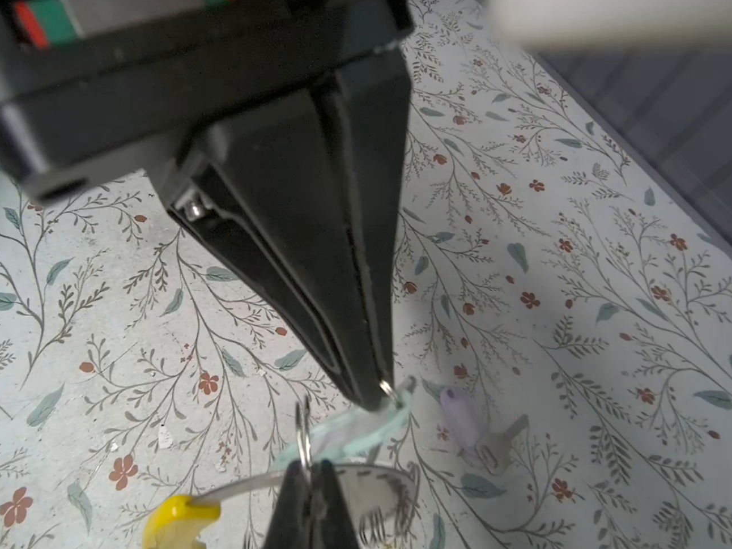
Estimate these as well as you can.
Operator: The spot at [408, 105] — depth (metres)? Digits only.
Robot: 0.081
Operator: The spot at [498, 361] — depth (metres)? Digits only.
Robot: 0.336
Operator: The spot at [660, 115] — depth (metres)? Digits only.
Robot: 0.513
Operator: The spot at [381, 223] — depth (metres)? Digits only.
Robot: 0.086
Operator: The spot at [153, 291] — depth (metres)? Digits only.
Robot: 0.298
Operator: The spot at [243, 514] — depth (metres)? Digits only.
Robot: 0.242
